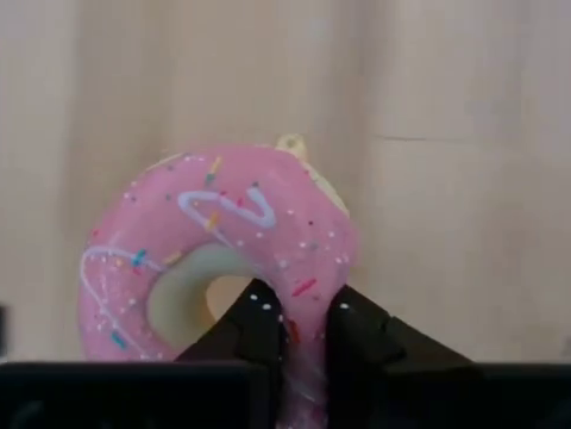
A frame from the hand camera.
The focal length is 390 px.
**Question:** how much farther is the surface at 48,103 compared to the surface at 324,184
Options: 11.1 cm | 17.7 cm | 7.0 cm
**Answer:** 7.0 cm

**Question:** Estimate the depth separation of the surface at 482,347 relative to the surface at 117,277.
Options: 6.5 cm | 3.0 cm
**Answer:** 6.5 cm

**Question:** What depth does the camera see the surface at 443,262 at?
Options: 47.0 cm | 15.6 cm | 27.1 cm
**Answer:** 15.6 cm

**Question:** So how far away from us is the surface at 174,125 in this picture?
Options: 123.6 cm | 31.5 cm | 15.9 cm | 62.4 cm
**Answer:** 15.9 cm

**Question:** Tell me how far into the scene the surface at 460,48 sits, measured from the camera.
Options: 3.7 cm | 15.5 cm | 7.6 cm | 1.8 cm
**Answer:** 15.5 cm

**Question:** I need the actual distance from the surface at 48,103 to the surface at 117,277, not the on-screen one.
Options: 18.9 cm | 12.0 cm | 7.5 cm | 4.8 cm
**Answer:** 12.0 cm

